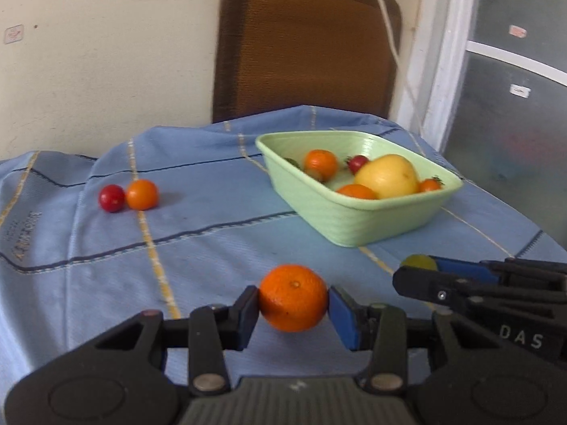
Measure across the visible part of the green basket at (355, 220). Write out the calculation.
True size ≈ 18.2 cm
Edge pixels: (255, 144), (427, 222)
Size in the image = sqrt((427 - 255)^2 + (222 - 144)^2) = 189 px
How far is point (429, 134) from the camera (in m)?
0.58
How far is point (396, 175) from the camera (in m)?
0.25
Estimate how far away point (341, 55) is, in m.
0.46
